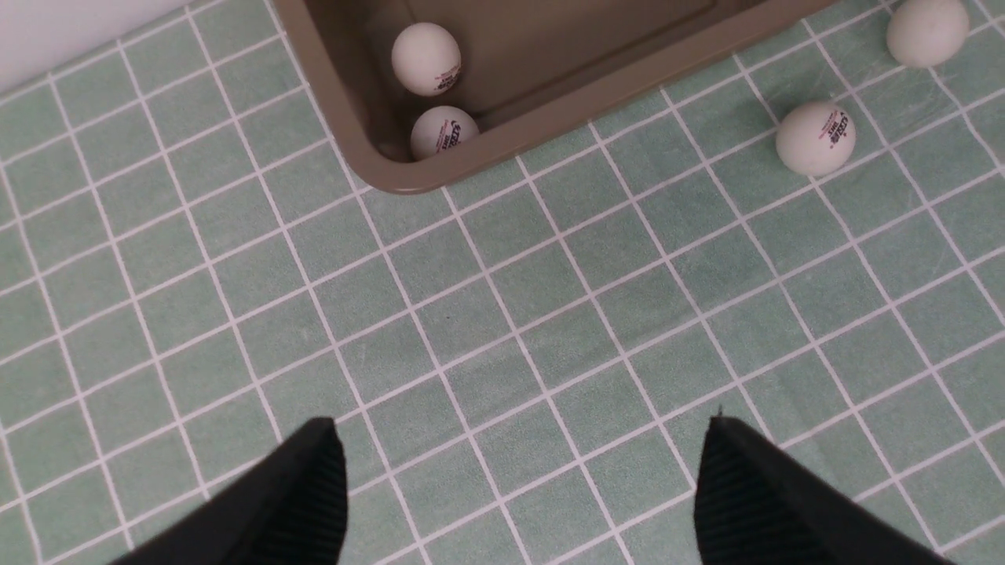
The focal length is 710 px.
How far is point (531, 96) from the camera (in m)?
0.431
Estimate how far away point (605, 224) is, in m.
0.412
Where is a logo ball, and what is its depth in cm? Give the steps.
Location: (816, 137)
Edge pixels: (797, 108), (834, 170)
Span in the image = √((834 - 797)² + (170 - 108)²) = 72 px
Actual span ≈ 3.9 cm
Depth = focal length × actual span / span in the image = 710 × 3.9 / 72 = 38.5 cm
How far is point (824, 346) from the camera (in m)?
0.389
